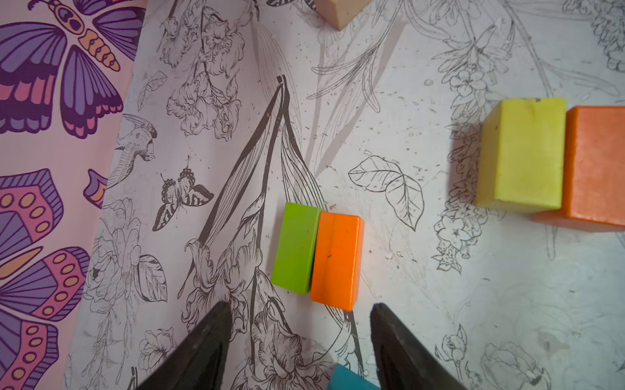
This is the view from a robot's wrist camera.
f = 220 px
Tell me how far it is between the green block at (x=300, y=220) and the yellow block at (x=521, y=155).
140mm.

Teleop here, how wide is the green block at (x=300, y=220) so I can set the jaws?
30mm.

How far away from the viewer does the yellow block at (x=521, y=155) sit?
125mm.

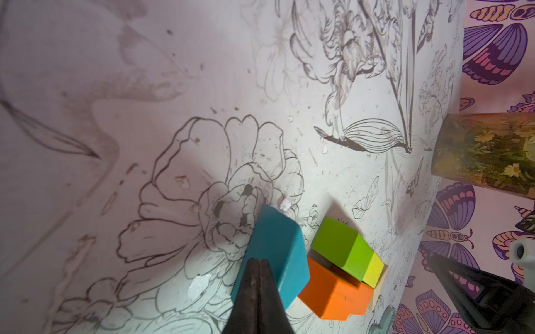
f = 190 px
Teleop here, how wide is the green brick at (x=338, y=242) so I can set the jaws?
30mm.

How far away from the viewer does the green brick at (x=338, y=242) sit?
151mm.

